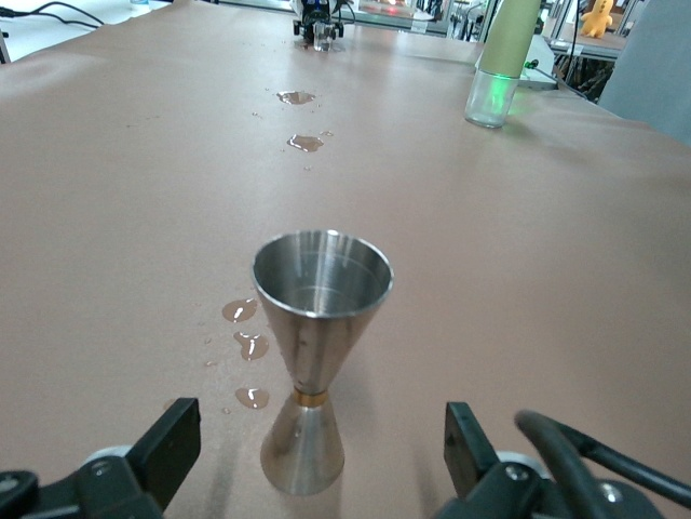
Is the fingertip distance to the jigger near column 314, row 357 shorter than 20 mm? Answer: Nope.
